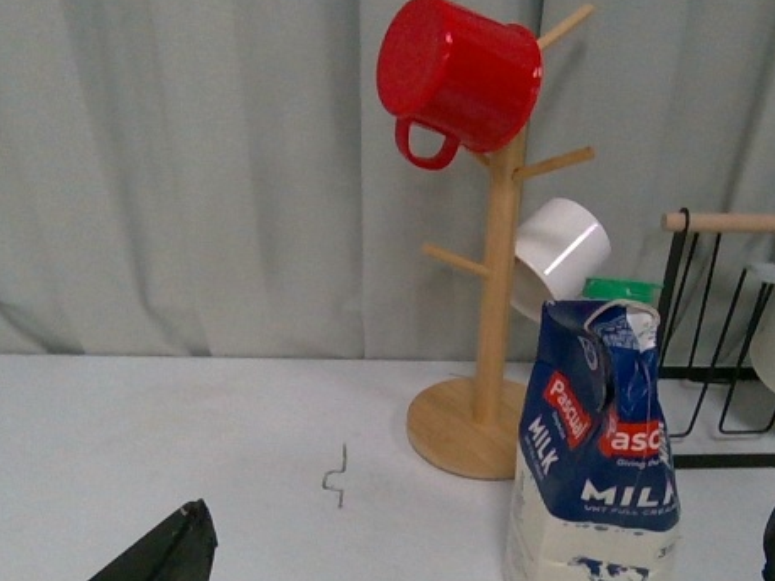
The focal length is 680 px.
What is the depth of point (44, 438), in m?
0.53
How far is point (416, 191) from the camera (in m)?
0.52
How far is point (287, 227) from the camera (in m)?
0.54
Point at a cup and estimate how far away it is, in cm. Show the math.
Location: (458, 73)
Endpoints: (378, 62), (527, 117)
Span in the image = sqrt((527 - 378)**2 + (117 - 62)**2) = 159 px
True span ~ 8.9 cm
Depth = focal length * true span / span in the image = 680 * 8.9 / 159 = 38.1 cm
